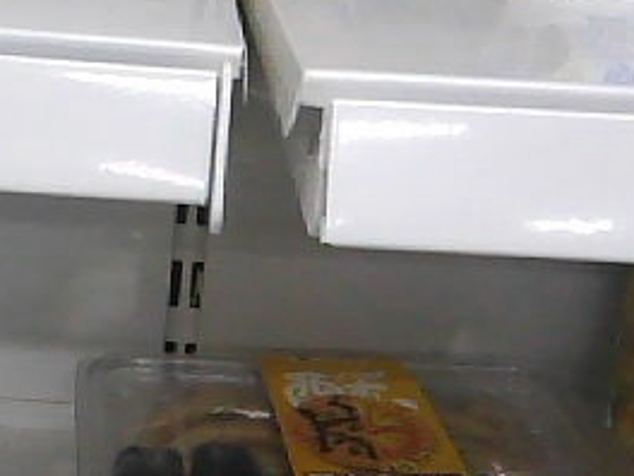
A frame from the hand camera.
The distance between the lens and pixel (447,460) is 50.6 cm.
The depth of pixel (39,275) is 63.9 cm.
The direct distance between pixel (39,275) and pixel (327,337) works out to 16.4 cm.
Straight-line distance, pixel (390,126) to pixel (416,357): 45.1 cm.
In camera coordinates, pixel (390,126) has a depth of 23.4 cm.
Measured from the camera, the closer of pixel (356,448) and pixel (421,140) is pixel (421,140).
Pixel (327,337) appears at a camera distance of 66.7 cm.
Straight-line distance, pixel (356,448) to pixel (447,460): 3.8 cm.
